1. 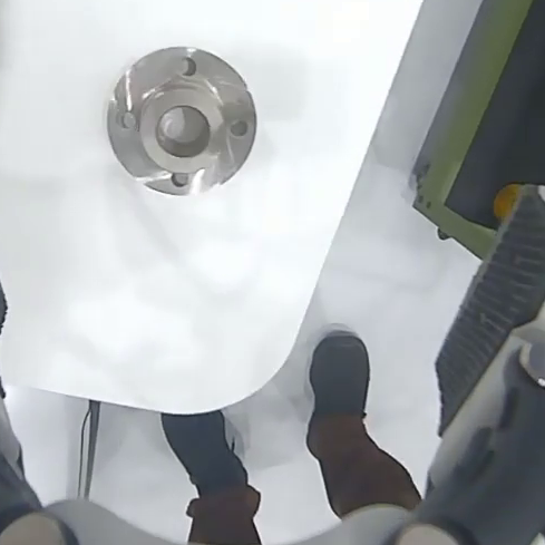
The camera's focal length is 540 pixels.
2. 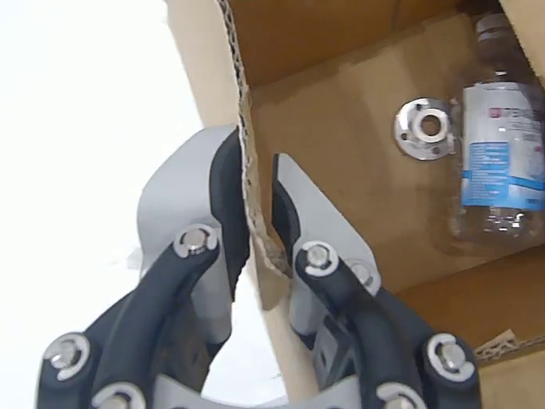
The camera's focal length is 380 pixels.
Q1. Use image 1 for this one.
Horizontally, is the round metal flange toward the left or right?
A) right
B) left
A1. B)

